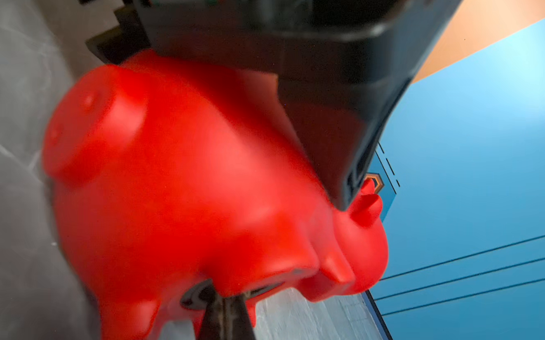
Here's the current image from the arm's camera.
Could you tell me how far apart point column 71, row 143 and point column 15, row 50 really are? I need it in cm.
7.7cm
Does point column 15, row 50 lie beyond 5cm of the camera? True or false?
True
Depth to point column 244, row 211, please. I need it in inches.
3.1in
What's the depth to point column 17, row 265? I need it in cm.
8.4cm
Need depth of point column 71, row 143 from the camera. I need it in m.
0.074m
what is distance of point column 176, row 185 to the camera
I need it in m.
0.075m
